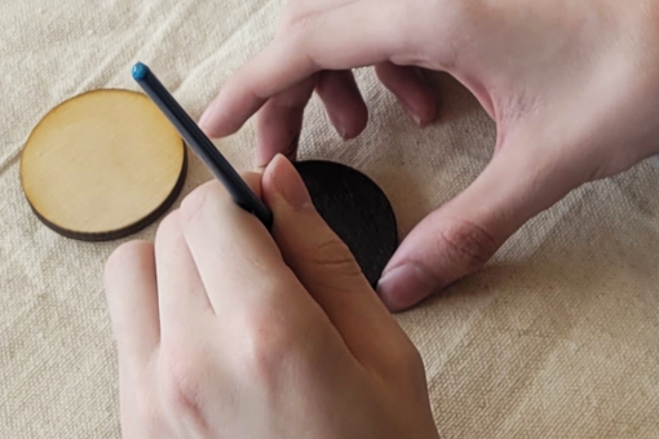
teleop here, will the round wood coaster located at column 102, row 165 fit between the pads at 7 inches open? Reply YES or NO. YES.
Tell me the distance from the viewpoint to the round wood coaster located at column 102, row 165. Use inches. A rough figure will do. Looks like 23 inches.
